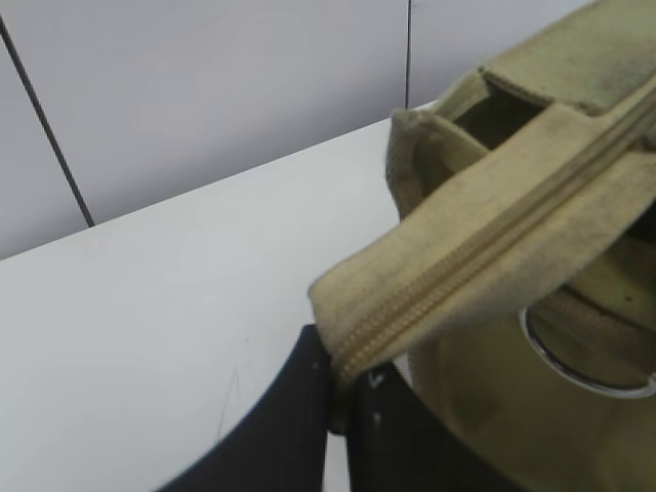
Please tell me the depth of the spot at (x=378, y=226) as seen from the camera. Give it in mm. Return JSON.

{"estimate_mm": 373}

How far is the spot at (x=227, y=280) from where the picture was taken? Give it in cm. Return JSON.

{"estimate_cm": 34.2}

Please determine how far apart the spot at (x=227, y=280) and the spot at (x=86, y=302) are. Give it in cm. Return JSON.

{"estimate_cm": 9.2}

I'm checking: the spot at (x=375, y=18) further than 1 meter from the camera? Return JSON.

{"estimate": false}

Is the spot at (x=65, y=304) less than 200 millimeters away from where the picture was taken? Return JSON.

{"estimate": false}

